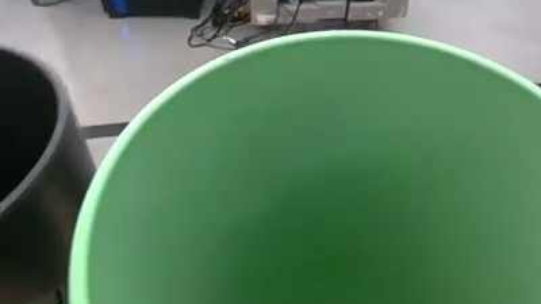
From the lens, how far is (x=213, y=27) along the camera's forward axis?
6.528 feet

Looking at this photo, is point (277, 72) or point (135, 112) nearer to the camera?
point (277, 72)

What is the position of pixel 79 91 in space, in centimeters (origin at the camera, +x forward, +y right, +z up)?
(167.1, -69.5, 21.9)

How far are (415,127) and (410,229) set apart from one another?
0.031m

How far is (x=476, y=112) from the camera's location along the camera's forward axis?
0.089 meters

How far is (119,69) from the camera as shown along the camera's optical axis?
176.1cm

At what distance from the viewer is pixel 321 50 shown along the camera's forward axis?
0.092m

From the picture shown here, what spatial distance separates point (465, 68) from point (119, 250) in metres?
0.074

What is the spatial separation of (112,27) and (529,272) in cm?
209.7

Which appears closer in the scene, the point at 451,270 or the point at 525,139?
the point at 525,139

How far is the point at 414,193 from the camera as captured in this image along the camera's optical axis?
0.108 meters

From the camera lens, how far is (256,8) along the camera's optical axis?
1.972 meters

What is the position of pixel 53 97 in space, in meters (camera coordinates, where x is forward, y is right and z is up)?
(0.102, -0.048, 0.012)

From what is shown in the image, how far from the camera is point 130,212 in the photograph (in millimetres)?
79

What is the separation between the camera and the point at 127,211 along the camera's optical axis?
0.258 ft

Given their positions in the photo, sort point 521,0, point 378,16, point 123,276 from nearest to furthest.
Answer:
1. point 123,276
2. point 378,16
3. point 521,0

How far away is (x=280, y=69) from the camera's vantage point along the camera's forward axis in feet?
0.306

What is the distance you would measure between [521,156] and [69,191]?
0.092 m

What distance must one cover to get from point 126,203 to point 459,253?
7.9cm

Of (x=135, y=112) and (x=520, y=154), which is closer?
(x=520, y=154)

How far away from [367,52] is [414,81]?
12 mm

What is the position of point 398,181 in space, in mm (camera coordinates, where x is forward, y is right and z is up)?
(109, 33, -8)

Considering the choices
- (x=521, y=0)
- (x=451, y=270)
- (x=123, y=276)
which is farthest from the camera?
(x=521, y=0)
